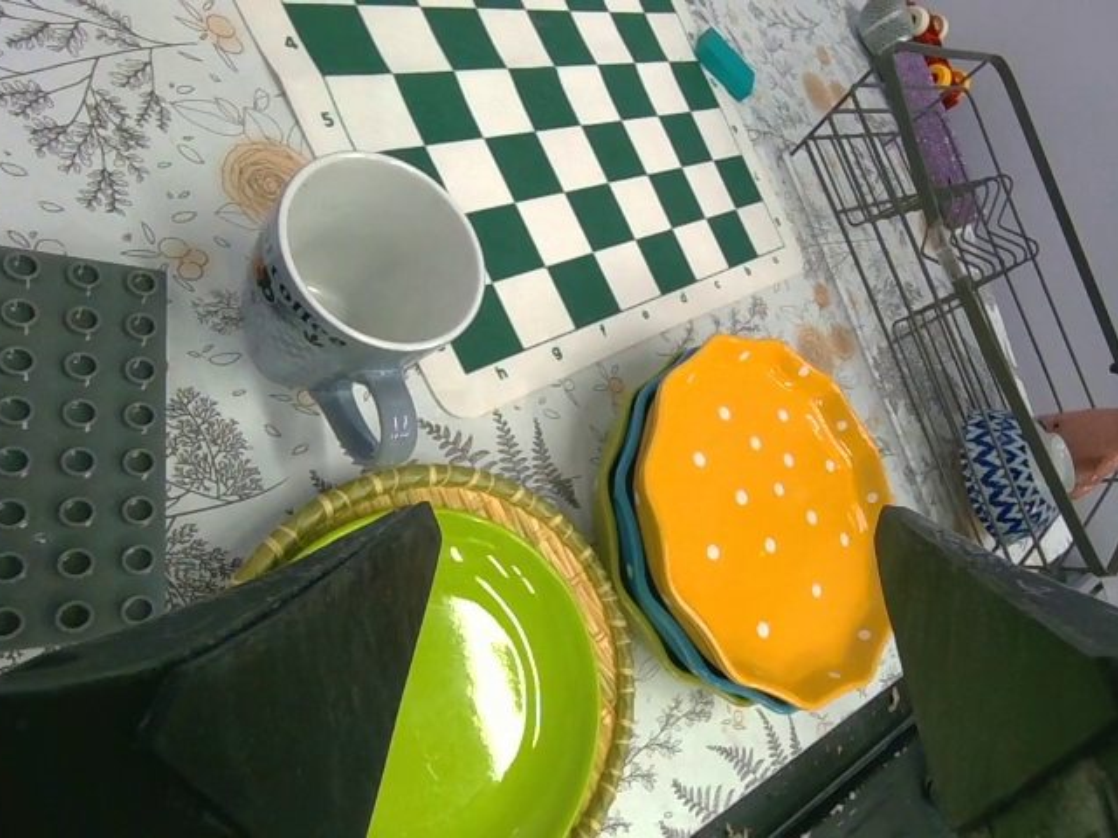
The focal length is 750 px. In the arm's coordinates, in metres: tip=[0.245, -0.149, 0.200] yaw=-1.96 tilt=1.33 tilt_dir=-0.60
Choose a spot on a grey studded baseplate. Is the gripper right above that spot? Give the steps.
Grey studded baseplate: at (39, 322)
Where the gripper would land: (325, 616)
Gap right in the picture ~ -0.108 m
Gap up in the picture ~ 0.081 m
Picture right, in the arm's axes = (cos(yaw), sin(yaw)) = (cos(-1.96), sin(-1.96)) = (-0.379, -0.925)
Picture up, in the arm's axes = (-sin(yaw), cos(yaw)) = (0.925, -0.379)
Move = gap right * picture right + gap up * picture up = -0.108 * (-0.379, -0.925) + 0.081 * (0.925, -0.379) = (0.116, 0.069) m
New position = tip + move = (0.245, -0.149) + (0.116, 0.069) = (0.361, -0.080) m
Distance to move = sqrt(0.116**2 + 0.069**2) = 0.135 m
Lined up (within 0.02 m)? 0.135 >= 0.02, so no
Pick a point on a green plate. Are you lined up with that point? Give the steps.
Green plate: at (491, 755)
Where the gripper would land: (325, 616)
Gap right in the picture ~ 0.069 m
Gap up in the picture ~ -0.050 m
Picture right, in the arm's axes = (cos(yaw), sin(yaw)) = (cos(-1.96), sin(-1.96)) = (-0.379, -0.925)
Picture up, in the arm's axes = (-sin(yaw), cos(yaw)) = (0.925, -0.379)
Move = gap right * picture right + gap up * picture up = 0.069 * (-0.379, -0.925) + (-0.050) * (0.925, -0.379) = (-0.072, -0.045) m
New position = tip + move = (0.245, -0.149) + (-0.072, -0.045) = (0.173, -0.194) m
Distance to move = sqrt((-0.072)**2 + (-0.045)**2) = 0.085 m
Lined up (within 0.02 m)? 0.085 >= 0.02, so no
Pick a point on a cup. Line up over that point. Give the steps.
Cup: at (362, 297)
Where the gripper would land: (325, 616)
Gap right in the picture ~ -0.012 m, ignoring height (the point only appears right of the landing spot because of the viewpoint)
Gap up in the picture ~ 0.126 m
Picture right, in the arm's axes = (cos(yaw), sin(yaw)) = (cos(-1.96), sin(-1.96)) = (-0.379, -0.925)
Picture up, in the arm's axes = (-sin(yaw), cos(yaw)) = (0.925, -0.379)
Move = gap right * picture right + gap up * picture up = -0.012 * (-0.379, -0.925) + 0.126 * (0.925, -0.379) = (0.121, -0.037) m
New position = tip + move = (0.245, -0.149) + (0.121, -0.037) = (0.366, -0.186) m
Distance to move = sqrt(0.121**2 + (-0.037)**2) = 0.127 m
Lined up already (within 0.02 m)? 0.127 >= 0.02, so no
